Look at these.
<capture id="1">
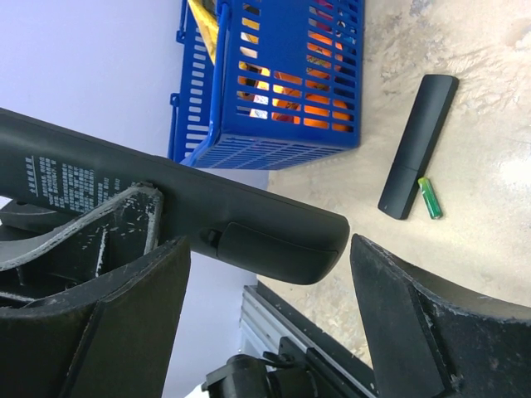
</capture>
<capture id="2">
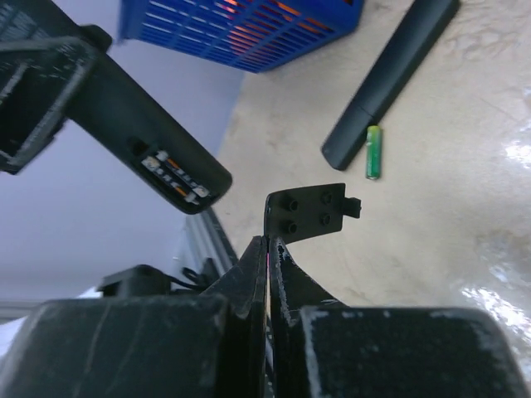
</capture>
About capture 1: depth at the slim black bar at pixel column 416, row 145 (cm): 33.2
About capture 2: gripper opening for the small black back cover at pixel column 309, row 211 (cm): 2.5
